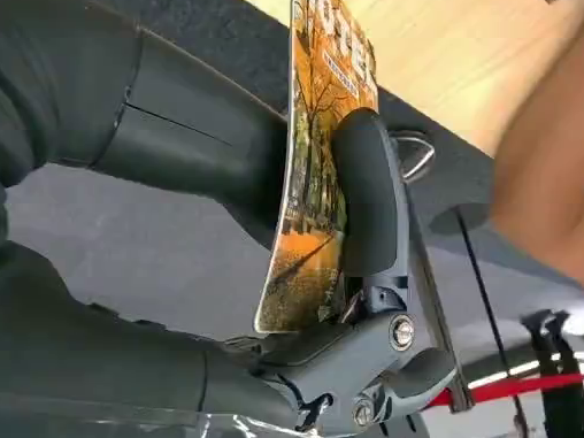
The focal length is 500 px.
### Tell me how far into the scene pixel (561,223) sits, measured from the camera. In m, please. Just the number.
0.50

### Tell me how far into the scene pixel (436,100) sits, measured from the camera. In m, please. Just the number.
0.43

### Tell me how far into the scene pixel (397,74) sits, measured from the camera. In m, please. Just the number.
0.40

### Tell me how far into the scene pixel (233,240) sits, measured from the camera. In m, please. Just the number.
2.22

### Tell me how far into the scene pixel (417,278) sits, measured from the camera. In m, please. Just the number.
1.55

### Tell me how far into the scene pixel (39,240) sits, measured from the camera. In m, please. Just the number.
1.97

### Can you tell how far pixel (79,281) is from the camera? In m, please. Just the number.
2.31

